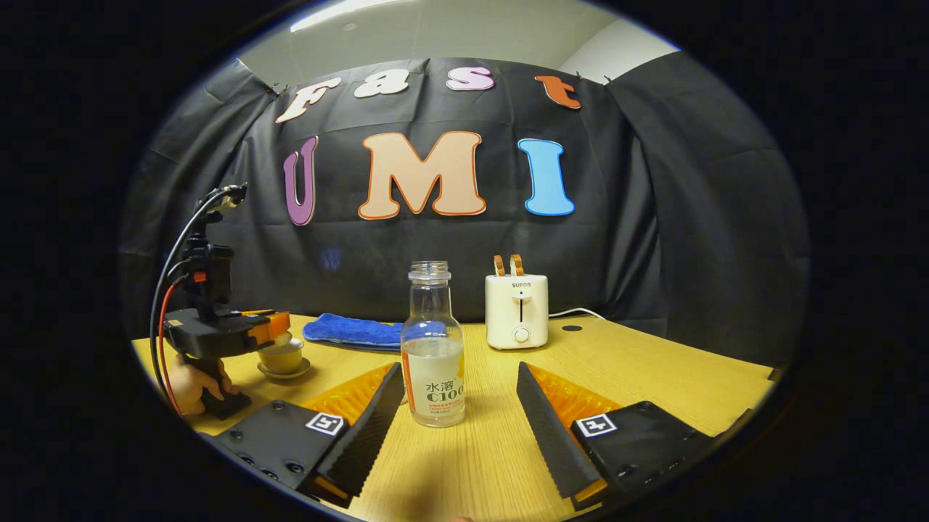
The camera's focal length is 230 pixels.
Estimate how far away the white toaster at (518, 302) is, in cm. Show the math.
True span ~ 12.6 cm
Edge pixels: (485, 302), (549, 302)
Span in pixels = 549 - 485 = 64 px
Distance = focal length * true span / span in pixels = 230 * 12.6 / 64 = 45.3 cm
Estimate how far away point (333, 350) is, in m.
0.398
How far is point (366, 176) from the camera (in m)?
0.619
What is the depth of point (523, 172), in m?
0.643
